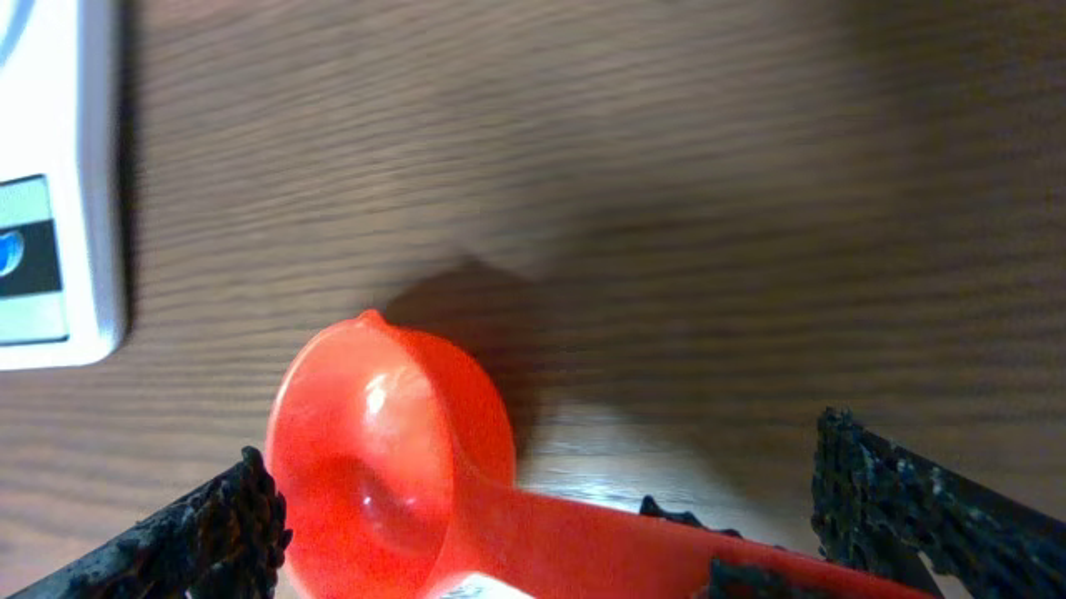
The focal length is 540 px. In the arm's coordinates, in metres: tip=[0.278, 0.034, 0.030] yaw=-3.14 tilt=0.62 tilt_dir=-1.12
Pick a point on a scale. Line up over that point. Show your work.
Scale: at (60, 240)
Going straight down, the gripper lands at: (579, 456)
Gap right in the picture ≈ -0.166 m
Gap up in the picture ≈ 0.061 m
Picture right, in the arm's axes = (cos(yaw), sin(yaw)) = (cos(-3.14), sin(-3.14)) = (-1.000, -0.002)
Picture up, in the arm's axes = (-sin(yaw), cos(yaw)) = (0.002, -1.000)
Move = gap right × picture right + gap up × picture up = -0.166 × (-1.000, -0.002) + 0.061 × (0.002, -1.000) = (0.166, -0.061) m
New position = tip + move = (0.278, 0.034) + (0.166, -0.061) = (0.444, -0.027) m
Distance to move = √(0.166² + (-0.061)²) = 0.177 m
Lined up already (within 0.02 m)? 0.177 ≥ 0.02, so no
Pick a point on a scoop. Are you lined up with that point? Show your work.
Scoop: at (390, 446)
Going straight down, the gripper lands at: (579, 456)
Gap right in the picture ≈ -0.048 m
Gap up in the picture ≈ 0.001 m
Picture right, in the arm's axes = (cos(yaw), sin(yaw)) = (cos(-3.14), sin(-3.14)) = (-1.000, -0.002)
Picture up, in the arm's axes = (-sin(yaw), cos(yaw)) = (0.002, -1.000)
Move = gap right × picture right + gap up × picture up = -0.048 × (-1.000, -0.002) + 0.001 × (0.002, -1.000) = (0.048, -0.001) m
New position = tip + move = (0.278, 0.034) + (0.048, -0.001) = (0.326, 0.033) m
Distance to move = √(0.048² + (-0.001)²) = 0.048 m
Lined up (within 0.02 m)? 0.048 ≥ 0.02, so no
